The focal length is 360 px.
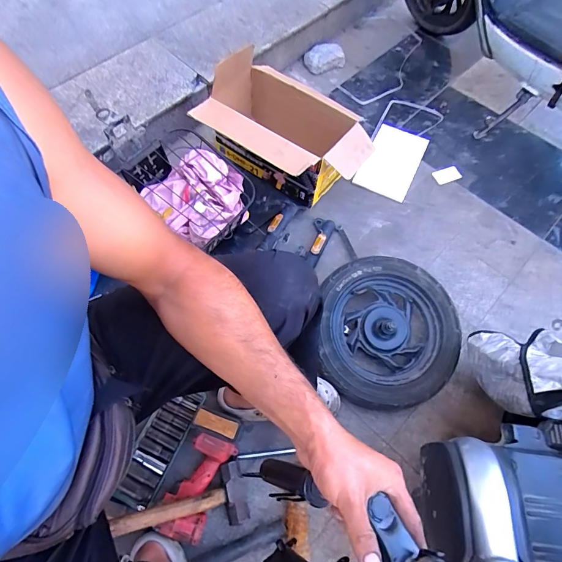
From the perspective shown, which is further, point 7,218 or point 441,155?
point 441,155

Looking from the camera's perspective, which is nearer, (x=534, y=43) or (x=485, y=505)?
(x=485, y=505)

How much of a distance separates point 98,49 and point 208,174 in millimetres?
735

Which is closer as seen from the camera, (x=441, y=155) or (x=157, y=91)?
(x=157, y=91)

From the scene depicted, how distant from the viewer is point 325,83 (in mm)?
1402

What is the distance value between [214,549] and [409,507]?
1.929 ft

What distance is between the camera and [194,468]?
83.2 centimetres

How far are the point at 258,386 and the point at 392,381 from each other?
57.4 centimetres

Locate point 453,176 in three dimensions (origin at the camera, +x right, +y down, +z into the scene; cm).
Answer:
(58.6, -35.7, 124.0)

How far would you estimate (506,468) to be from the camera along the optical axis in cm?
43.5

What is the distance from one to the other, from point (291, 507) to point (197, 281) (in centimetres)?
62.8

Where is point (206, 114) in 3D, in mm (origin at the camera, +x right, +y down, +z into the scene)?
(-204, -458, 1002)

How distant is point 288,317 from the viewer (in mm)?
457

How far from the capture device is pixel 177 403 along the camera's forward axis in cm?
87.8

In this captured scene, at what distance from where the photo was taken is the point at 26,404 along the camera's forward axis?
27.9 cm

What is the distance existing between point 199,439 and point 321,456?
0.522 m

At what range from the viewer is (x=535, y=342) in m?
0.736

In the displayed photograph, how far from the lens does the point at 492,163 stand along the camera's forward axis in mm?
1265

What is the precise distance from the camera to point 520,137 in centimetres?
136.3

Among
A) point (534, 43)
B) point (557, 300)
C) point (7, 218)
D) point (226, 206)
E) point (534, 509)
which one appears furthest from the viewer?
point (534, 43)

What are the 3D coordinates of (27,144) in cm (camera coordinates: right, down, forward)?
(-15.5, -8.3, 22.2)

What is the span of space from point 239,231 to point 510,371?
2.551 ft

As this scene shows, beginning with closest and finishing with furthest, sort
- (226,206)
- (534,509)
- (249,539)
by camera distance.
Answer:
(534,509) → (249,539) → (226,206)
